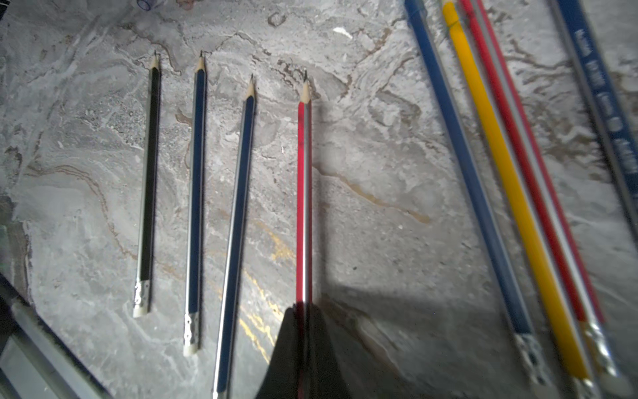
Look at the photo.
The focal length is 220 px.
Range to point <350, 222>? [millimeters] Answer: 111 mm.
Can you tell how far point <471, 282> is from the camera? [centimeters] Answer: 9.1 cm.
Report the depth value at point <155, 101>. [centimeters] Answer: 17.1 cm.
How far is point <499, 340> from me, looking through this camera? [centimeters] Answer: 8.5 cm.
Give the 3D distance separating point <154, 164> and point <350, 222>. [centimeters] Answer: 14.5 cm.
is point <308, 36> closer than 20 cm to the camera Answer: Yes.
